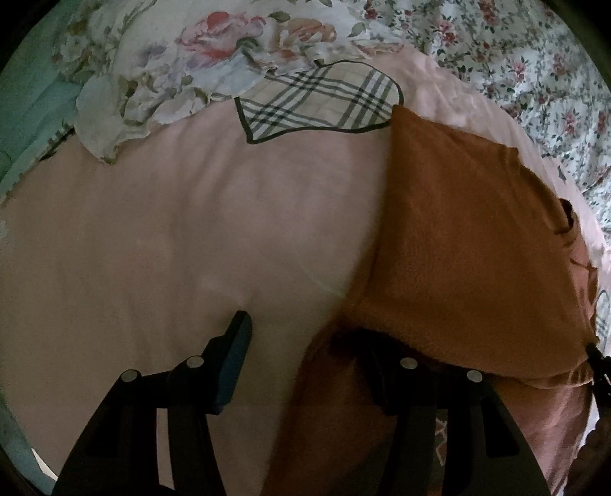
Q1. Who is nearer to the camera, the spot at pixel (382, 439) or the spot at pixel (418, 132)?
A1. spot at pixel (382, 439)

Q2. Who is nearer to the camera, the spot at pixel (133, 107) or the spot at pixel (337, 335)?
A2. spot at pixel (337, 335)

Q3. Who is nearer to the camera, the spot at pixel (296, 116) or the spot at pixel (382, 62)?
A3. spot at pixel (296, 116)

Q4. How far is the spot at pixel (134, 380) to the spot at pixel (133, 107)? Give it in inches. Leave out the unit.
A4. 9.2

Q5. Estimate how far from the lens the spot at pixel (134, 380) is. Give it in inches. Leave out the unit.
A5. 2.5

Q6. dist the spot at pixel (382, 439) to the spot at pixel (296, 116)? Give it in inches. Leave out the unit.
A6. 9.4

